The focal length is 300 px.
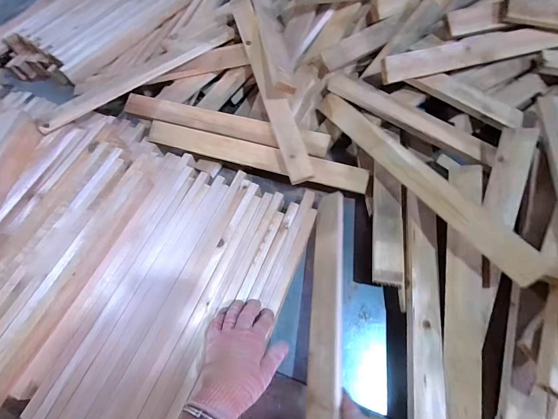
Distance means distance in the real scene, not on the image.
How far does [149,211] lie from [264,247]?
253mm

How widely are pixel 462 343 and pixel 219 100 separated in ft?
2.295

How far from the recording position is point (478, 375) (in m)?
0.449

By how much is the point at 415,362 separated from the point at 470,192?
306 mm

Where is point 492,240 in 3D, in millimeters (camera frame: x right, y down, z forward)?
(325, 48, 459)

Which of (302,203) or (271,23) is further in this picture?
(271,23)

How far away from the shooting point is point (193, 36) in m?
0.768

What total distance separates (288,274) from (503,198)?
38.7cm

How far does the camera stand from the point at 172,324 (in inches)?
20.30

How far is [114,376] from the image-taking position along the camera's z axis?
0.487 m

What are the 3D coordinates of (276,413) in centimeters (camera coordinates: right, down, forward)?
(-0.9, 77.6, 114.5)

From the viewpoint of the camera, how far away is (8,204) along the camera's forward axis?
57.6 cm

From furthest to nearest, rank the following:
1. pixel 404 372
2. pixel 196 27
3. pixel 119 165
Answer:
pixel 196 27 > pixel 119 165 > pixel 404 372

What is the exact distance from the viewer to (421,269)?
528 millimetres

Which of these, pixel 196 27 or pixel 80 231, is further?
pixel 196 27

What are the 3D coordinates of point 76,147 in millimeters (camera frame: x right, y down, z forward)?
(-431, -132, 639)

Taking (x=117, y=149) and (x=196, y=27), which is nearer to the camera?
(x=117, y=149)

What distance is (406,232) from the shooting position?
561 millimetres

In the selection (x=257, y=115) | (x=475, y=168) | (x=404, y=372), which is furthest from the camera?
(x=257, y=115)

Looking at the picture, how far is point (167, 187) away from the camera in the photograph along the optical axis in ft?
2.116

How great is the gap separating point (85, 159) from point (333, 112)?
0.534 meters

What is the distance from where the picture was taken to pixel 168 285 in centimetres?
54.7

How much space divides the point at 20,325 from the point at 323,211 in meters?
0.549
